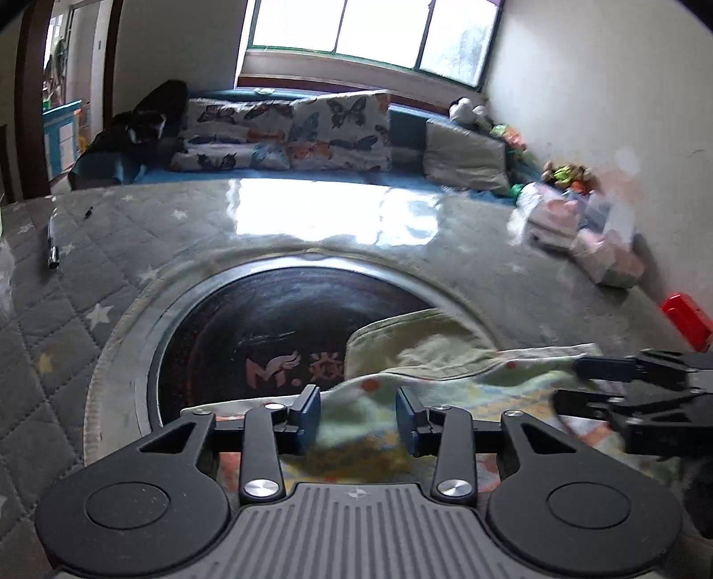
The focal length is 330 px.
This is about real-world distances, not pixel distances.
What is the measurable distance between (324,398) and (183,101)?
1802 millimetres

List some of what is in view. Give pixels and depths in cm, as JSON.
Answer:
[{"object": "quilted table cover", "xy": [134, 250], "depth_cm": 26.2}, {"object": "dark round inset", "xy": [276, 321], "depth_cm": 23.5}, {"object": "small printed garment", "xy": [446, 379], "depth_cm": 20.1}]

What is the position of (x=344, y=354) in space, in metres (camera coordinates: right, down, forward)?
(-0.010, 0.028, 0.223)

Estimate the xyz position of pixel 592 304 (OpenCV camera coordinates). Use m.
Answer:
(0.309, -0.011, 0.360)

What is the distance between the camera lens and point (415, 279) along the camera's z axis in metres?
0.31

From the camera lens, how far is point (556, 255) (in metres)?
0.46

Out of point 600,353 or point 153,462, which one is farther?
point 600,353

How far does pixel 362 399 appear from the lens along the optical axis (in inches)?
6.63

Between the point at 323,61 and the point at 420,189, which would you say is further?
the point at 323,61

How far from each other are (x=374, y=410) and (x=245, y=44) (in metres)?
2.52

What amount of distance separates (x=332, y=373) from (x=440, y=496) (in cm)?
15.3

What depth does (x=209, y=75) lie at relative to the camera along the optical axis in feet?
4.49

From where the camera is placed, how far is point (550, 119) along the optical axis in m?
1.82

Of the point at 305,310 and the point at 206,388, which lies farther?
the point at 305,310

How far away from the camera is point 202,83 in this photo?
1.38 meters

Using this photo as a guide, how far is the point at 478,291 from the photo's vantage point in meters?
0.31

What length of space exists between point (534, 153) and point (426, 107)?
0.89 meters

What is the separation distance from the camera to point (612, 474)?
0.05 m
